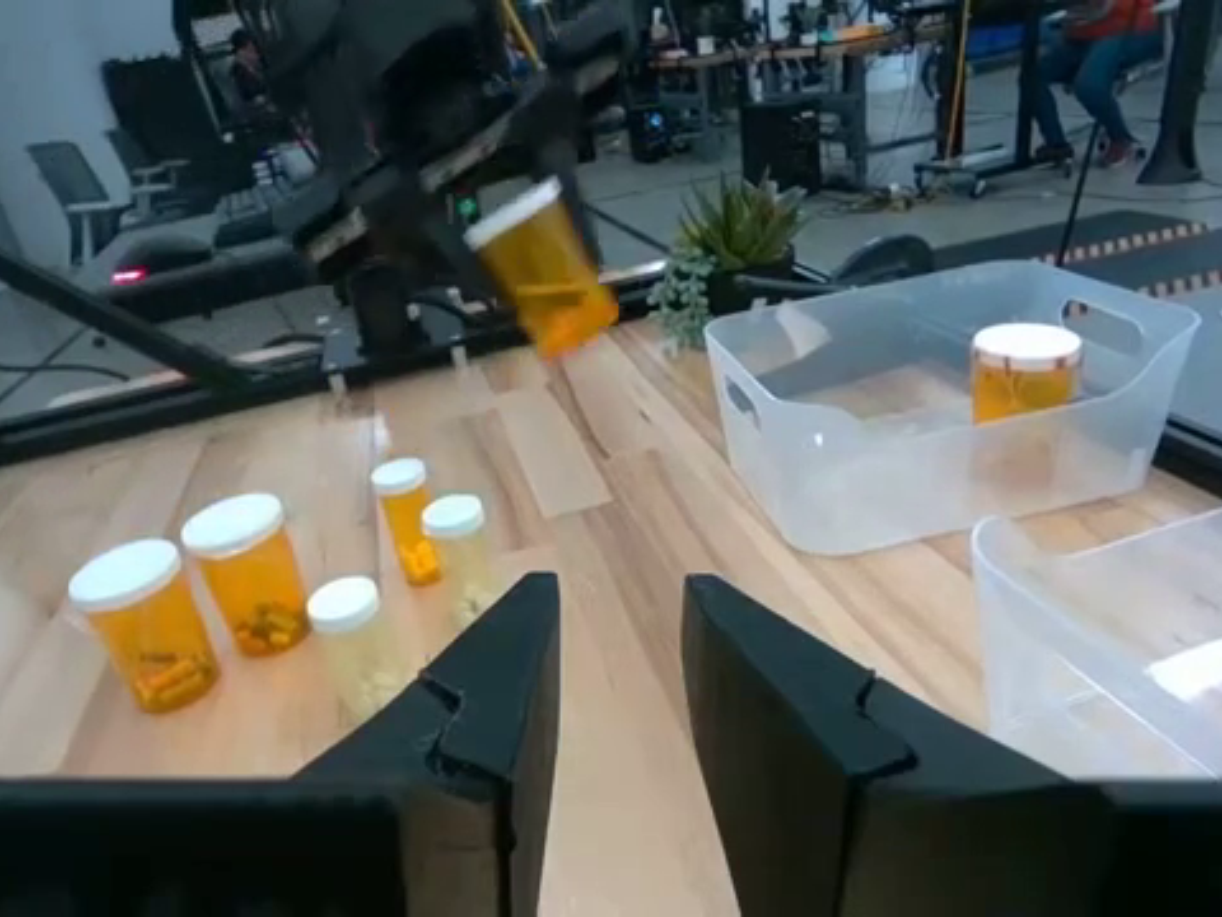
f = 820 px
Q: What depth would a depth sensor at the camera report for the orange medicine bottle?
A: Around 34.5 centimetres.
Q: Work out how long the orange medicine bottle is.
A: Around 6.6 centimetres.
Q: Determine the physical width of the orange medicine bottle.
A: Around 4.0 centimetres.
